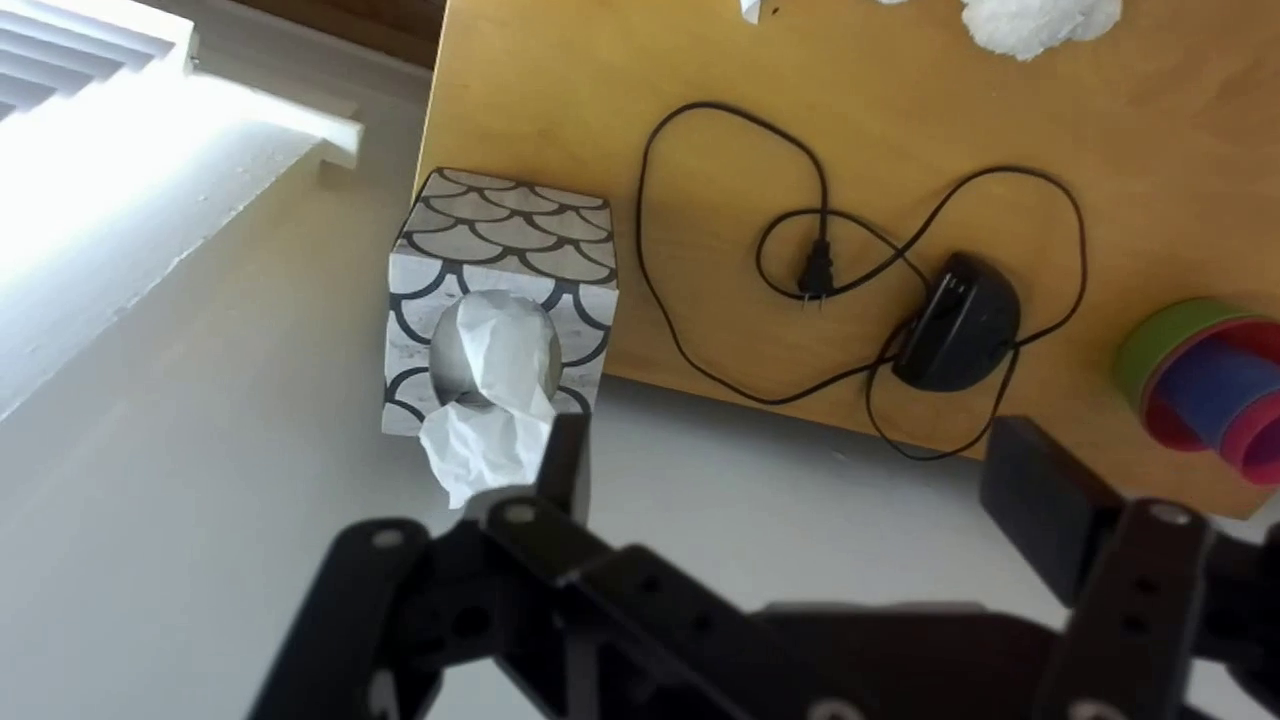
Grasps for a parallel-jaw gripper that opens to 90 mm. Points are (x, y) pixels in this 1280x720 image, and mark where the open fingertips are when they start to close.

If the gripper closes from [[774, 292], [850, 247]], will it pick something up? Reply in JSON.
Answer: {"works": true}

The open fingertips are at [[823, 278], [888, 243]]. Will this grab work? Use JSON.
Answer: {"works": false, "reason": "finger_hits_object"}

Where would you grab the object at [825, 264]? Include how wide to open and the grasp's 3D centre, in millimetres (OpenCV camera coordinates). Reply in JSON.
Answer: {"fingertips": [[780, 287], [844, 254]], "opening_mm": 49, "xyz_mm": [117, -64, 515]}

